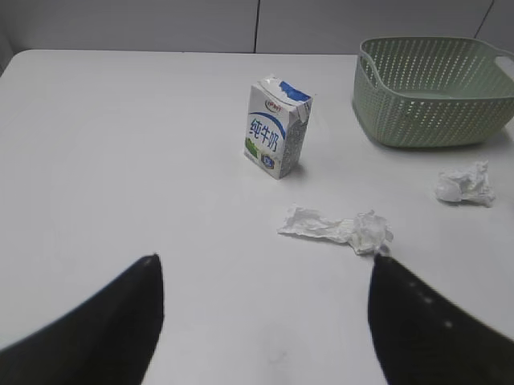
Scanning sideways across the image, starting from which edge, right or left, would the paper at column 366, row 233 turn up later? left
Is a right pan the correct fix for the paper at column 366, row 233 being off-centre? yes
